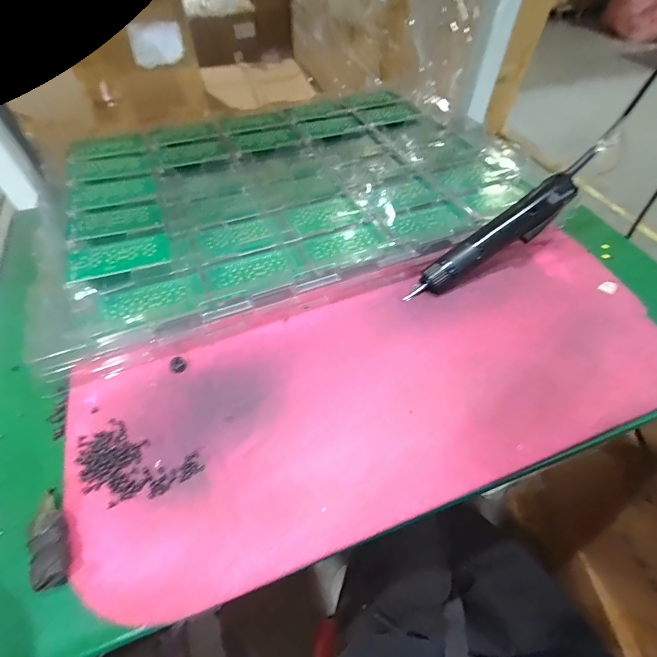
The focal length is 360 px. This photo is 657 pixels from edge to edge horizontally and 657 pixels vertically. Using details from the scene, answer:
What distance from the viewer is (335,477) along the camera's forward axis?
1.007ft

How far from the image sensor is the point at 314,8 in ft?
5.012

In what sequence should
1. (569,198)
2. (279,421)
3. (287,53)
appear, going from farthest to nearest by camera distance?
(287,53), (569,198), (279,421)

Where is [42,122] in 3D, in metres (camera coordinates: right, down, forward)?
(-0.669, -0.483, 0.847)

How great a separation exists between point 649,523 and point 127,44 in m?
1.405

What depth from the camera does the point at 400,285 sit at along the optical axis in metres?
0.436

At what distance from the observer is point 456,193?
0.504m

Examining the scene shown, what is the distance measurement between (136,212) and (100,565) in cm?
38.3

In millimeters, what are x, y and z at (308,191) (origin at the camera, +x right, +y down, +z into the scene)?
(-28, -192, 507)

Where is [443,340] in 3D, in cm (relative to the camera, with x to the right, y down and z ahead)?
(12.8, 1.4, 40.2)

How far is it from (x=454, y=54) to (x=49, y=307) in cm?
115.4

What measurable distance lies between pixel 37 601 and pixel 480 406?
0.396 m

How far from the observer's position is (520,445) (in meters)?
0.323

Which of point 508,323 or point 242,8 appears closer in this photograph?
point 508,323

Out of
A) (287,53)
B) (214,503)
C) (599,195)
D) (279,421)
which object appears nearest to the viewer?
(214,503)

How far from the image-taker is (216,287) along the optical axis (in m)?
0.397

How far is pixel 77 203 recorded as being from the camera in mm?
462

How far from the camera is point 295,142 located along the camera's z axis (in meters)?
0.592

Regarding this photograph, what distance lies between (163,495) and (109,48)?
40.43 inches

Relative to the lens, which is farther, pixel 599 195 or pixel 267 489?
pixel 599 195

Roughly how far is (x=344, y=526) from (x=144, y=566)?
0.495ft

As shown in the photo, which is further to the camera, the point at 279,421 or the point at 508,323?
the point at 508,323

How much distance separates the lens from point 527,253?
46.2cm
